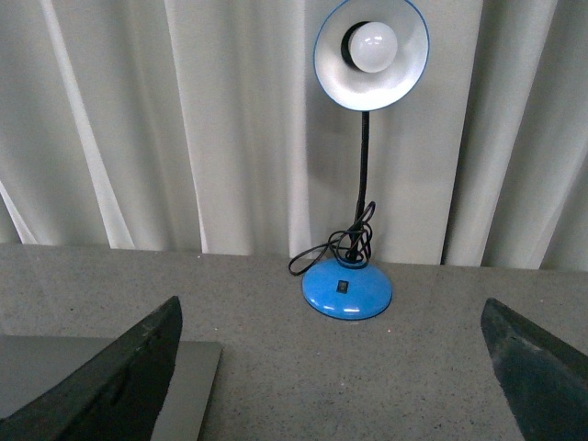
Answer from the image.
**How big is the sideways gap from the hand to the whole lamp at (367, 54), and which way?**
6.4cm right.

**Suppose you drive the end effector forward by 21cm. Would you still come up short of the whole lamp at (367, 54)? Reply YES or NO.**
YES.

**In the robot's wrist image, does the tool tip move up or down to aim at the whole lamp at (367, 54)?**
Up.

